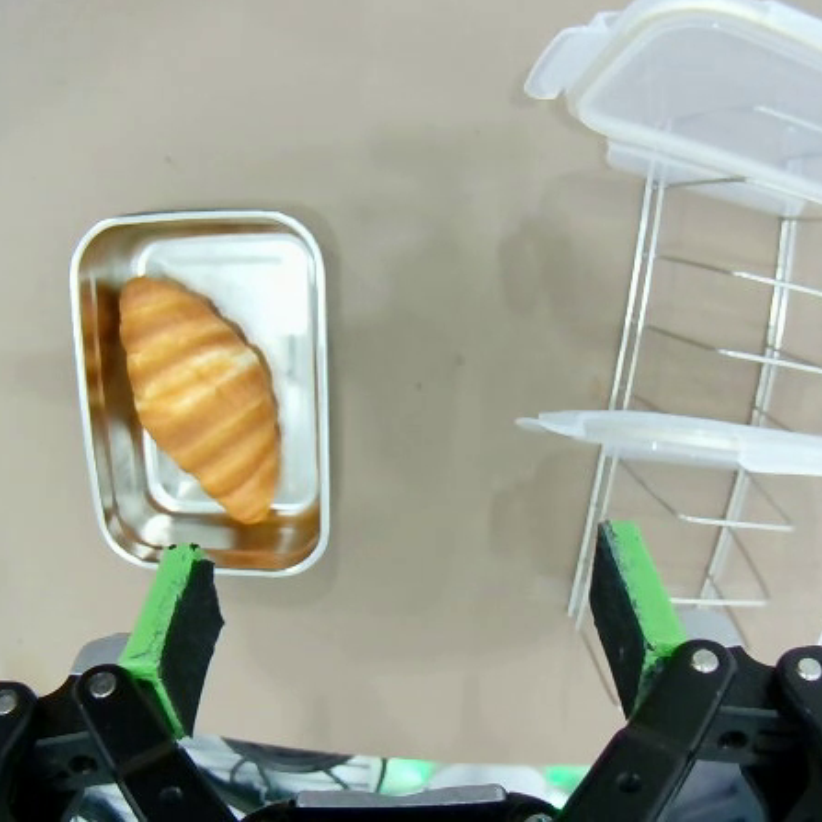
Query: Based on the image, is the golden croissant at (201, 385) less than 3 cm across?
1. Yes 2. No
Result: 2
Query: Horizontal direction for moving the golden croissant to the lid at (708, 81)? (left/right)
1. right 2. left
Result: 1
Query: to bring the lid to the golden croissant, closer to camera or farther from camera?
1. farther 2. closer
Result: 1
Query: in the photo, does the golden croissant have to go down or up to get to the lid?
1. down 2. up
Result: 2
